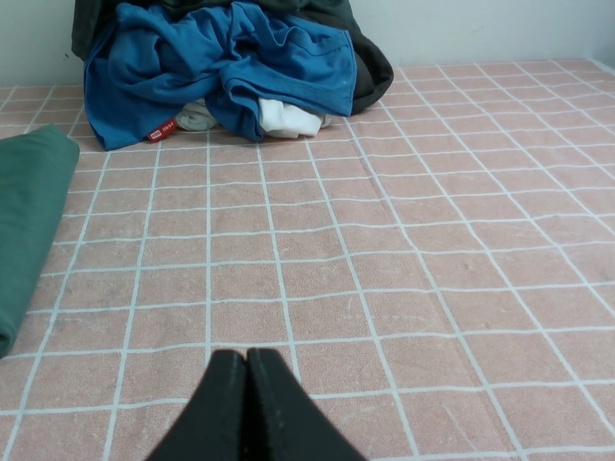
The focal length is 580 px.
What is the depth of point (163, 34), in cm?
52.5
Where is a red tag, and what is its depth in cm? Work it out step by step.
Location: (164, 130)
Endpoints: (150, 140), (175, 123)
Size in the image = √((175 - 150)² + (140 - 123)²) = 30 px
Real size ≈ 3.1 cm
Distance from the camera = focal length × real size / size in the image = 580 × 3.1 / 30 = 59.9 cm
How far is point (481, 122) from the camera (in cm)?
58.9
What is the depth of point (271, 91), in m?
0.54
